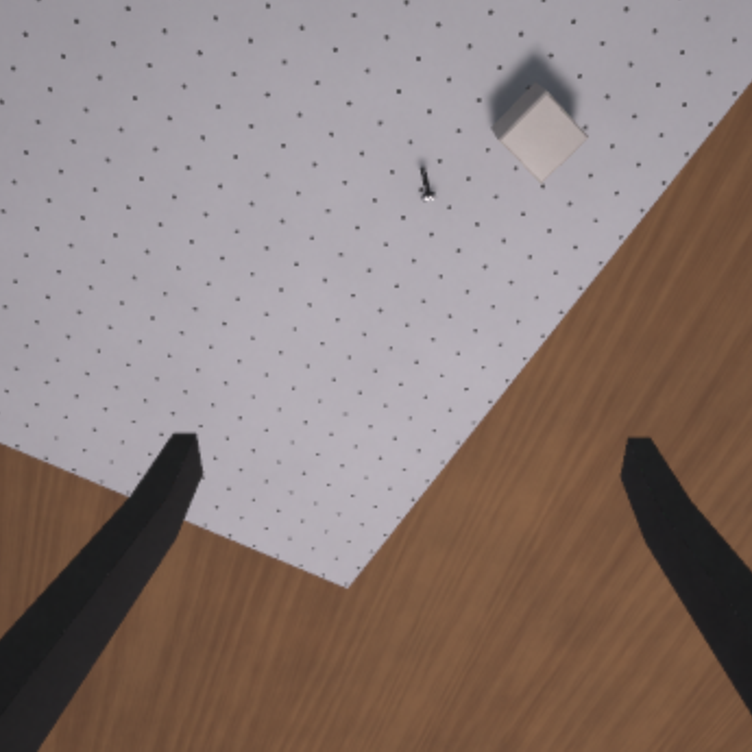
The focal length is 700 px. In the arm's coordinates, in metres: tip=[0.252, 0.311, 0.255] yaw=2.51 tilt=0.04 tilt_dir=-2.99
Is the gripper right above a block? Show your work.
Block: at (539, 131)
Going straight down, the gripper lands at: (403, 184)
Error right in the picture ≈ 0.056 m
Error up in the picture ≈ 0.030 m
Picture right, in the arm's axes = (cos(yaw), sin(yaw)) = (cos(2.51), sin(2.51)) = (-0.807, 0.590)
Picture up, in the arm's axes = (-sin(yaw), cos(yaw)) = (-0.590, -0.807)
Move = error right × picture right + error up × picture up = 0.056 × (-0.807, 0.590) + 0.030 × (-0.590, -0.807) = (-0.063, 0.009) m
Goal = tip + move = (0.252, 0.311) + (-0.063, 0.009) = (0.189, 0.320) m
Length of the move = √((-0.063)² + 0.009²) = 0.064 m
Lined up (within 0.02 m)? 0.064 ≥ 0.02, so no
